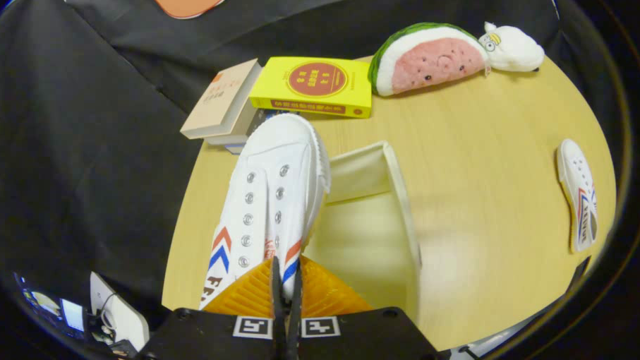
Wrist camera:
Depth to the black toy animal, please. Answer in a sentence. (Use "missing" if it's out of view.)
missing
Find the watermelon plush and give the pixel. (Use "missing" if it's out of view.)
(426, 58)
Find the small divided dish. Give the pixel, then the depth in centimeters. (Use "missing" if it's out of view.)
missing
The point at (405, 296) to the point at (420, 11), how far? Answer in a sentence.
They're about 81.6cm apart.
